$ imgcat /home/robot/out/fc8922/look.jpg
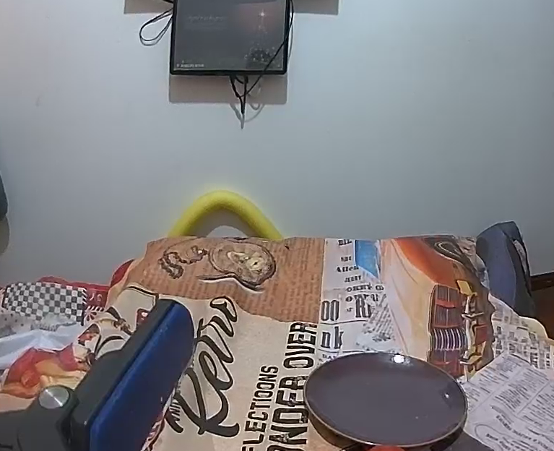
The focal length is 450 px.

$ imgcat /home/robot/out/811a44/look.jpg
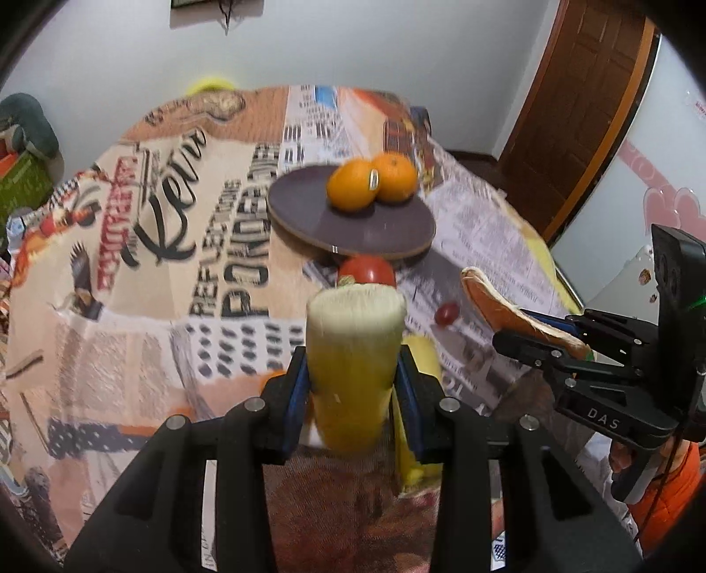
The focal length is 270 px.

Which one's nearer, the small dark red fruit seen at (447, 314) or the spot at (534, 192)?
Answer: small dark red fruit seen at (447, 314)
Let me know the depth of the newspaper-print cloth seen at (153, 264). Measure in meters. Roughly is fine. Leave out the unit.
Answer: 0.2
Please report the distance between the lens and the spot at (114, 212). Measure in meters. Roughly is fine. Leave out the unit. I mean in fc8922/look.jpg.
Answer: 1.6
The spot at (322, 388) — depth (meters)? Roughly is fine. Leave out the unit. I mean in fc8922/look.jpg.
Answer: 0.5
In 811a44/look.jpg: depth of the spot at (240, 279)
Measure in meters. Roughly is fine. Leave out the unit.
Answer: 0.2
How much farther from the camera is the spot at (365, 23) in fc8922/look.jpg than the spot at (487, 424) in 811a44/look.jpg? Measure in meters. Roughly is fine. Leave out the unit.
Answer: 1.4
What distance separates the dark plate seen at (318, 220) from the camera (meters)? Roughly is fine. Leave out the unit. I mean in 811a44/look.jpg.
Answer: 0.3
